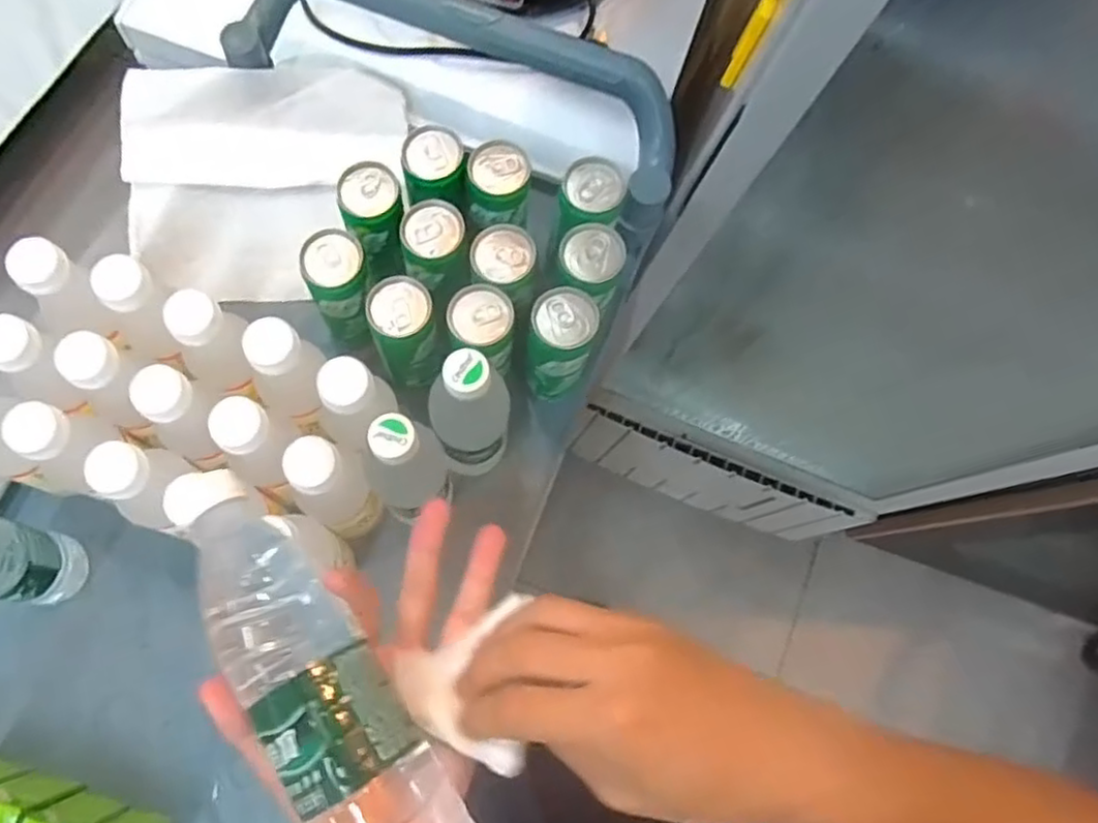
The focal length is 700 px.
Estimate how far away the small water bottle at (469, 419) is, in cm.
58.4
